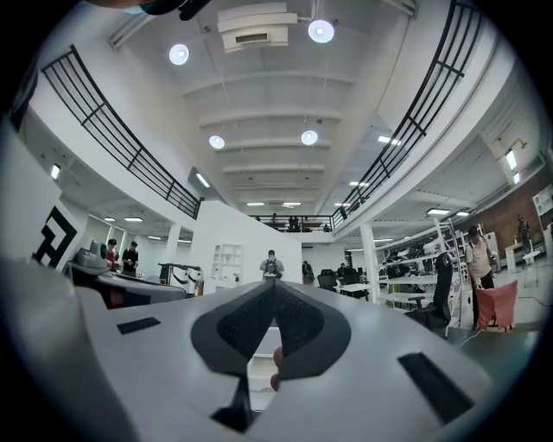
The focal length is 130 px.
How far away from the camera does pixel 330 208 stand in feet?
31.07

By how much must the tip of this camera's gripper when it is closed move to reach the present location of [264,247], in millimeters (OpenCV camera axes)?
(-430, 871, 4303)

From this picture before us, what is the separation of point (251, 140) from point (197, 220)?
4.25 meters

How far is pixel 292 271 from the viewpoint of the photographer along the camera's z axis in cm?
408.7

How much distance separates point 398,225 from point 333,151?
14.088 feet

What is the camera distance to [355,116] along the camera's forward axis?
3.49 meters

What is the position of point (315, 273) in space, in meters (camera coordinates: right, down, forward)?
(1.834, 2.560, 5.979)

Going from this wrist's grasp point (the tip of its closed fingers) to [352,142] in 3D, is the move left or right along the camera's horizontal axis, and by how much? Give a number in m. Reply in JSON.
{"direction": "right", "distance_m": 2.742}

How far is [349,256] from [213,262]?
691.7cm

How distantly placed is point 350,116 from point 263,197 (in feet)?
22.95

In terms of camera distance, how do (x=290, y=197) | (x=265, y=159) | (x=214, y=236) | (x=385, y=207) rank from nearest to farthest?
(x=385, y=207) < (x=214, y=236) < (x=265, y=159) < (x=290, y=197)

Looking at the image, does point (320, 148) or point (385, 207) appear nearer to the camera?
point (385, 207)

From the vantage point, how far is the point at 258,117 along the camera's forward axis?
4.46 m

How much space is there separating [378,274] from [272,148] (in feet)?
21.25

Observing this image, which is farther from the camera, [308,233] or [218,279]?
[308,233]

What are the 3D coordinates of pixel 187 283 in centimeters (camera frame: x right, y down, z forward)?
(-275.0, 192.9, 332.2)

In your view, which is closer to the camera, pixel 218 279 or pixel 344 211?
pixel 218 279

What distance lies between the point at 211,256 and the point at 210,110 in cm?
567.0

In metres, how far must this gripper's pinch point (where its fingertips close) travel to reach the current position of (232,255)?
4.59

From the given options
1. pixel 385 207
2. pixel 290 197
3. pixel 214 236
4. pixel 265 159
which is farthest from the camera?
pixel 290 197

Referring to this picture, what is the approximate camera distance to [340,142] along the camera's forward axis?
4803mm

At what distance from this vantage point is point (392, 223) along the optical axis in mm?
4126

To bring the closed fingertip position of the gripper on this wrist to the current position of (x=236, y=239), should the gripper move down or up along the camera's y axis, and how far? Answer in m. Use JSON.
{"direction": "down", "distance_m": 0.635}

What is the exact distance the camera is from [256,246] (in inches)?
174.34

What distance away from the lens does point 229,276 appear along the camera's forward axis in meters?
4.00

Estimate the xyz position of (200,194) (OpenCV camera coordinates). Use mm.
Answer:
(-5041, -1660, 7780)

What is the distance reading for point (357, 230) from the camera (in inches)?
178.08
